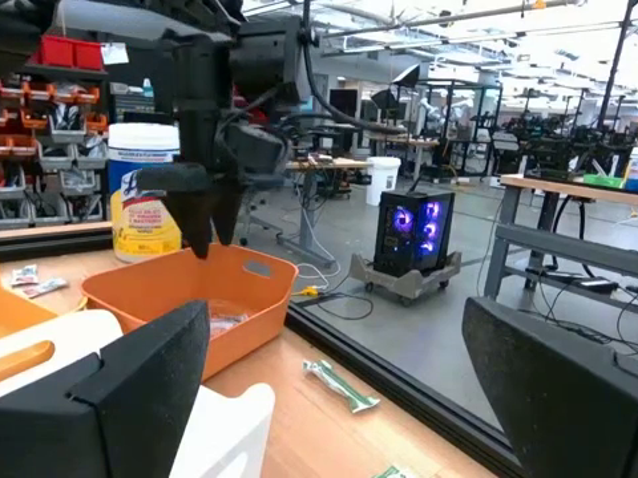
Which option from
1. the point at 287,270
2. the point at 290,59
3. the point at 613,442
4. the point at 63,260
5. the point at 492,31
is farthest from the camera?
the point at 492,31

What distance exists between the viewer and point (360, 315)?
7.777ft

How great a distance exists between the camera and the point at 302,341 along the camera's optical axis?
1.543 feet

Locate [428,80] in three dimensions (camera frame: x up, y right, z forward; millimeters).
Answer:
(1863, 1277, 5134)

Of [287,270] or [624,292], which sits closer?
[287,270]

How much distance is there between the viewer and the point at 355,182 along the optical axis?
4.734m

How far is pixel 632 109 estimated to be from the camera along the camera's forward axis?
4.658 m

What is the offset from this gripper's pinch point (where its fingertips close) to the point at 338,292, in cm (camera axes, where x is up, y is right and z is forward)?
(-30.7, 10.8, 250.9)

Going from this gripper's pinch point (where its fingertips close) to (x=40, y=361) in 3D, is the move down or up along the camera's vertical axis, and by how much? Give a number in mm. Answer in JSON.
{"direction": "down", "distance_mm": 72}

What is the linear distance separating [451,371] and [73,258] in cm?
168.1

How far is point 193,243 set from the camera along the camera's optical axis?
431 millimetres

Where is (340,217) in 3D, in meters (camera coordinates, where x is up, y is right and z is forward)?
(0.210, 0.203, 4.182)

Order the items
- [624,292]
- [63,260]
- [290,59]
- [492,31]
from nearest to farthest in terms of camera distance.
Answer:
[290,59]
[63,260]
[624,292]
[492,31]

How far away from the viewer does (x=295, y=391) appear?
1.288 ft

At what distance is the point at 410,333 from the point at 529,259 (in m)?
1.028

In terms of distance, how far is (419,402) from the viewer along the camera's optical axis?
1.234 feet

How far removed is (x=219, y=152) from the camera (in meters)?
0.415

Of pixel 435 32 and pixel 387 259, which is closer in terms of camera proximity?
pixel 387 259

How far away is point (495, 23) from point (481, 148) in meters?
1.406

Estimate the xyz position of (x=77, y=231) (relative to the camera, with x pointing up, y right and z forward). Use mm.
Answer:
(13, -449, 772)

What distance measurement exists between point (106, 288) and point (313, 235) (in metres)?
2.924

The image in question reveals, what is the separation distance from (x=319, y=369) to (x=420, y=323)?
6.612 ft

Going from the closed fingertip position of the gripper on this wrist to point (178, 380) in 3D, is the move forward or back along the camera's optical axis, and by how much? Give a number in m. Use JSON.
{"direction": "back", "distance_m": 0.025}

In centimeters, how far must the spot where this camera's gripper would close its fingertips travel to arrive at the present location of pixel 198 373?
3.6

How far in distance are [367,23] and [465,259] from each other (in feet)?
10.616

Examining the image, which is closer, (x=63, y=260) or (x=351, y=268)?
(x=63, y=260)

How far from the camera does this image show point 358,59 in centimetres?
530.6
